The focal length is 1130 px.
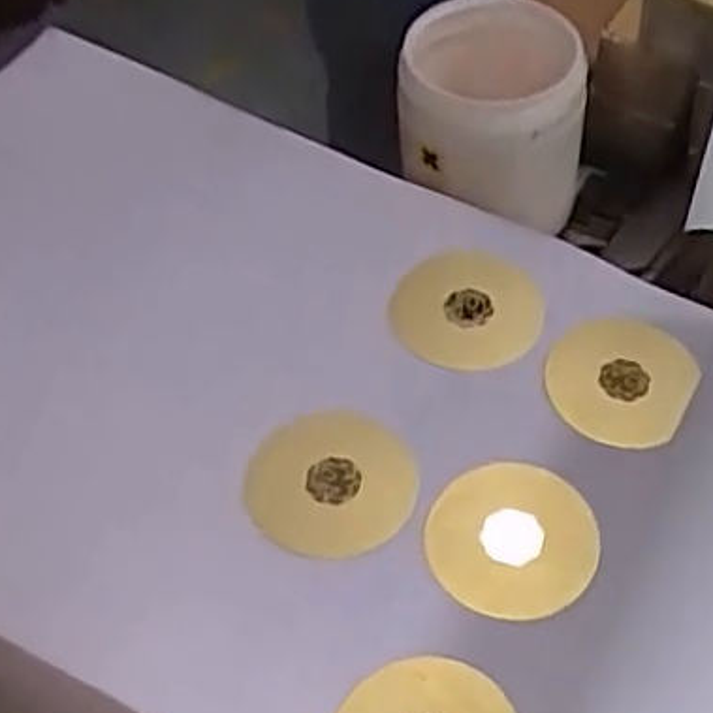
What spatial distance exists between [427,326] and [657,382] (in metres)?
0.096

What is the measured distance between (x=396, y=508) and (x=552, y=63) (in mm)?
284

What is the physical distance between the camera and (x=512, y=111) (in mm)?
548

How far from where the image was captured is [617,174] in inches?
26.54

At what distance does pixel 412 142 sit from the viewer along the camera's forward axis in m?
0.595

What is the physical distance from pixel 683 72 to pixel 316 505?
351mm

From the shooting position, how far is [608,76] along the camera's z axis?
65.1cm

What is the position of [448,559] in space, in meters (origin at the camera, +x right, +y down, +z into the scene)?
(0.032, 0.070, 0.384)

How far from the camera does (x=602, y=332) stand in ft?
1.447

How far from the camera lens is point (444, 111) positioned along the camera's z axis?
0.566 metres

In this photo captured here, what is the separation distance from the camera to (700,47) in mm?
592

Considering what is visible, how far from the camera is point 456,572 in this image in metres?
0.382

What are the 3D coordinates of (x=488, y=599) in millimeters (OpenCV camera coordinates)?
(45, 82, 376)

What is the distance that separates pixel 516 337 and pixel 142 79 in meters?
0.234

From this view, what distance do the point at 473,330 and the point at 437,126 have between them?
16.1cm

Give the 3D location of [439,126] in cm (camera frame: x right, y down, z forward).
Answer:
(4.2, -11.4, 57.4)

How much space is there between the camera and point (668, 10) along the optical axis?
592 mm

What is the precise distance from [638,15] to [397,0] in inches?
16.19
